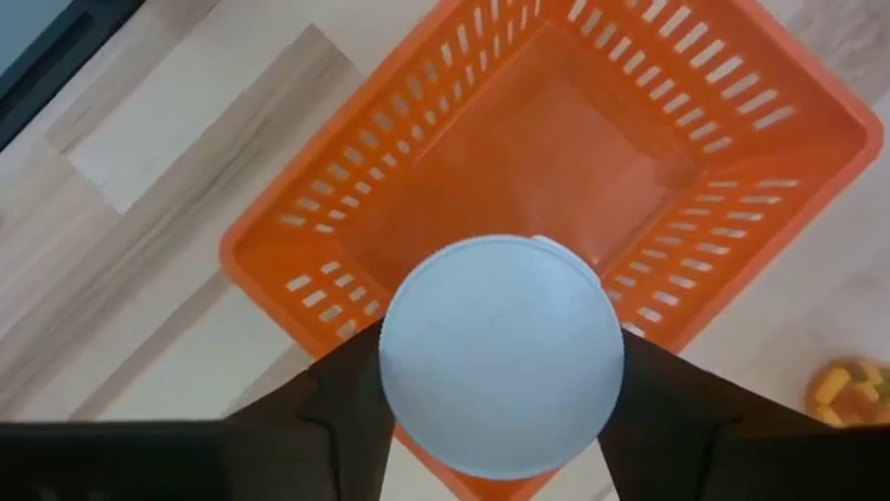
Query: What move in the plane at right angles to the fingers makes the tool tip face the basket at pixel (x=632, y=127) head-on? Report lengths in centimetres. Leave out the unit. Count right and up as positive.
Result: [6.2, 4.0]
